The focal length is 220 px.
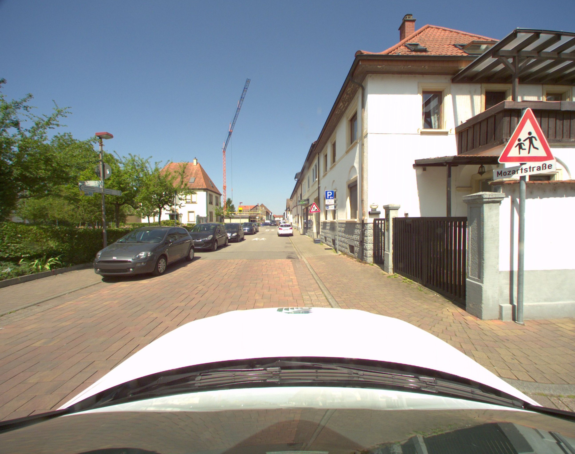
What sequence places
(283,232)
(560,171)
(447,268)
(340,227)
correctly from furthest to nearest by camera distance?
(283,232) → (340,227) → (560,171) → (447,268)

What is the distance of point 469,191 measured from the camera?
7606 mm

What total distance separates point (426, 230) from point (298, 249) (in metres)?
8.73

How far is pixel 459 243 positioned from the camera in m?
3.75

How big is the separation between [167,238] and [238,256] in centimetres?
348

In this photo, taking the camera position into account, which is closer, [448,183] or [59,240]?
[448,183]

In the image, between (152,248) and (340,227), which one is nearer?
(152,248)

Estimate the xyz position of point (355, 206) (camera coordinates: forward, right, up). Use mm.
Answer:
(9018, 2691, 804)

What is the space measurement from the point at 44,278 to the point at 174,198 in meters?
8.01

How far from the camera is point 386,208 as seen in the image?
607 centimetres

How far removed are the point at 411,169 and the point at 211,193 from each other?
41.4 m

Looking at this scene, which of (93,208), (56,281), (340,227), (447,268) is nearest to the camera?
(447,268)

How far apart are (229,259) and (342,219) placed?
18.1ft

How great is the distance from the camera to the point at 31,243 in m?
6.20

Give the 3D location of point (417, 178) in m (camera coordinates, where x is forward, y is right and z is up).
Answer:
(7.53, 4.41, 1.63)

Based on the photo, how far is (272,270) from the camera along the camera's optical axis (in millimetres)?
7267

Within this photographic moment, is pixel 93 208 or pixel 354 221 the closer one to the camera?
pixel 354 221

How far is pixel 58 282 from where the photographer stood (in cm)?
578

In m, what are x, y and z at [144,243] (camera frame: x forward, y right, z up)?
(6.74, -4.62, -0.54)

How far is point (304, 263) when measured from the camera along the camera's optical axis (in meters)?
8.62

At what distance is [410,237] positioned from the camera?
527 centimetres

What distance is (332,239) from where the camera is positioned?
41.3 ft

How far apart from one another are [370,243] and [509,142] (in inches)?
197
